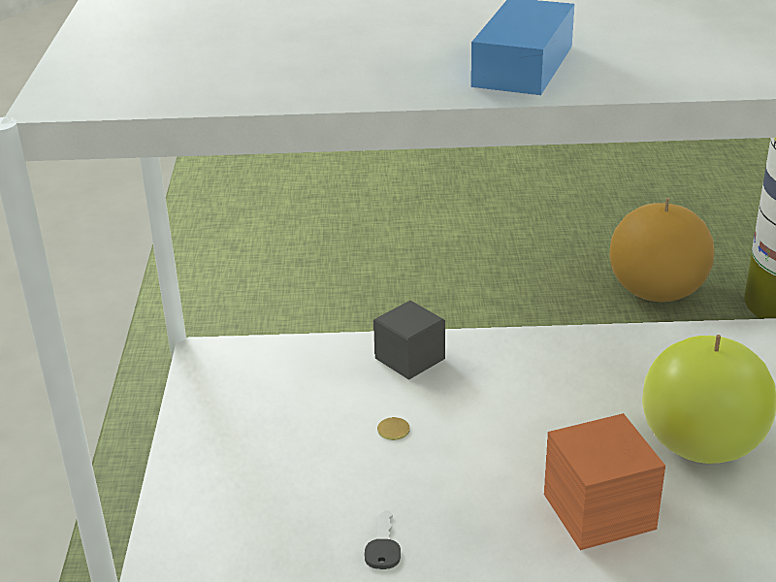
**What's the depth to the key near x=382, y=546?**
~62.8 cm

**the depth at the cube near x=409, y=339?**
~74.0 cm

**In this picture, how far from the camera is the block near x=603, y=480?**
~60.3 cm

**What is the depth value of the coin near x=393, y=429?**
~71.3 cm

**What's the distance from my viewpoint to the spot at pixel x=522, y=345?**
~78.7 cm

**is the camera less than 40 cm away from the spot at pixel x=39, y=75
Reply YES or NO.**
NO

